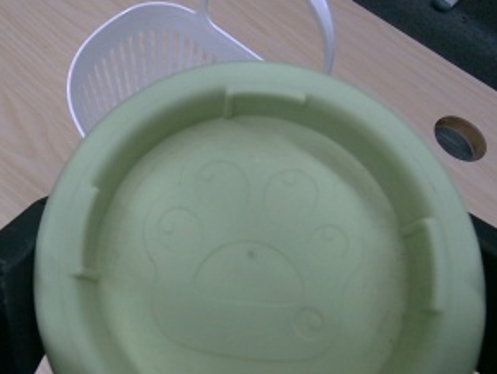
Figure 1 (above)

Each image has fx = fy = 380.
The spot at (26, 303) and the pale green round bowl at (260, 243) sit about 4 centimetres from each other.
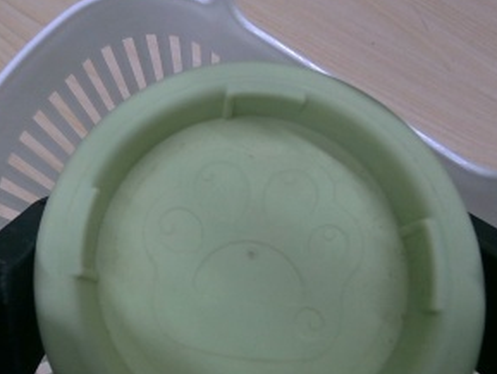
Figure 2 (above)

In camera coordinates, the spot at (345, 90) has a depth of 8 centimetres.
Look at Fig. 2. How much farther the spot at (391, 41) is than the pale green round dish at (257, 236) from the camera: 16 centimetres.
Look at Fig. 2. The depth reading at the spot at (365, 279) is 8 centimetres.
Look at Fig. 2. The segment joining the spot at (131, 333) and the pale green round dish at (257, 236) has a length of 3 centimetres.
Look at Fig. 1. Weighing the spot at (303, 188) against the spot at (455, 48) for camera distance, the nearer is the spot at (303, 188).
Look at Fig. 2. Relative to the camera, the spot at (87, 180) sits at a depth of 7 centimetres.
